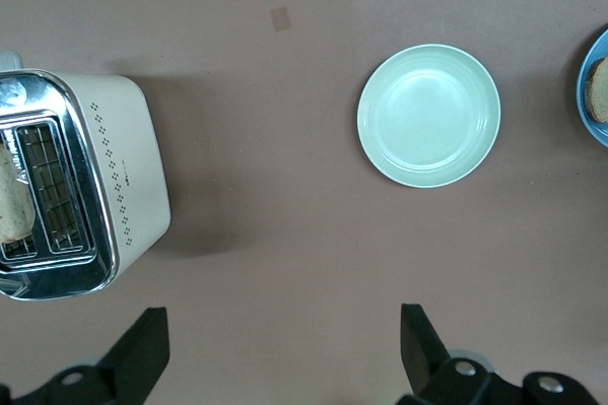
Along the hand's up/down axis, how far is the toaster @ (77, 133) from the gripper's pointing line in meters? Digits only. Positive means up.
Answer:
+0.074
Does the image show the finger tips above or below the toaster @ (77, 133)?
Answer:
below
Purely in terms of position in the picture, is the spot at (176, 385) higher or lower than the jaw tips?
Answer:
lower
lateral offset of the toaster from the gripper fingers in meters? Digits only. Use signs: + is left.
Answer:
+0.231
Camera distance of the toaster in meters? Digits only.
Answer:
0.401
